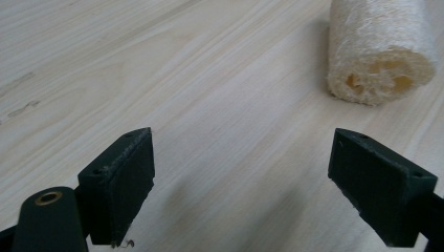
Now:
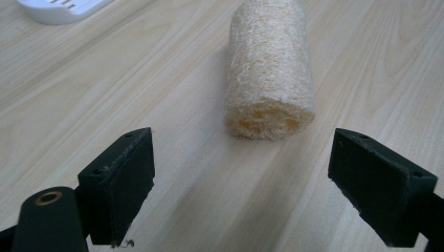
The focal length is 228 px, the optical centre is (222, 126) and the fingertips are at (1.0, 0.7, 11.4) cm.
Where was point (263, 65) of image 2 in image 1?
[389, 19]
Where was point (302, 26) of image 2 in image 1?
out of view
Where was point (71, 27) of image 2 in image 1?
out of view
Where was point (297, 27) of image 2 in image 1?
out of view
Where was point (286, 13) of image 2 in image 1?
out of view
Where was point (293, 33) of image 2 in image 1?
out of view
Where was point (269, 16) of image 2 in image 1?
out of view
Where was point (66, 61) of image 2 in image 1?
[168, 16]
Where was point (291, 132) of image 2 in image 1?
[396, 96]
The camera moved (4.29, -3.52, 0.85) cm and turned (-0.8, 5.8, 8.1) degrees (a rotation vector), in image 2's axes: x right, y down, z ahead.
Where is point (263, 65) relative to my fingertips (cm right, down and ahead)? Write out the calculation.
Same point in image 1: (389, 19)
Lens distortion: small
With the camera's turn undone = (389, 19) rotated by (0.8, -5.8, -8.1) degrees = (341, 2)
Disparity in x = 341 − 263 = 78 px
Pixels from centre = 341 − 222 = 119 px
Depth = (focal length × move right − pixels from centre × move ahead) ÷ disparity = (228 × 4.29 − 119 × 0.85) ÷ 78 = (978.12 − 101.15) ÷ 78 = 876.97 ÷ 78 = 11.2 cm
Right of the camera = (x − centre x) × depth ÷ focal length = (263 − 222) × 11.2 ÷ 228 = 2.0 cm
Down from the camera = (y − centre y) × depth ÷ focal length = (65 − 126) × 11.2 ÷ 228 = -3.0 cm
From the fingertips = (right, down, depth) − fingertips = (2.0, -3.0, 11.2) − (1.0, 0.7, 11.4) = (1.0, -3.7, -0.2) cm
Between the fingers? no
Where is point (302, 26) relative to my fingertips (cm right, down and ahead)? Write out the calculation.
Same point in image 1: out of view, so can't triangulate
Estimated depth ≈ 12.9 cm
Right of the camera = (x − centre x) × depth ÷ focal length = (302 − 222) × 12.9 ÷ 228 = 4.5 cm
Down from the camera = (y − centre y) × depth ÷ focal length = (26 − 126) × 12.9 ÷ 228 = -5.7 cm
From the fingertips = (right, down, depth) − fingertips = (4.5, -5.7, 12.9) − (1.0, 0.7, 11.4) = (3.5, -6.4, 1.5) cm
Between the fingers? no
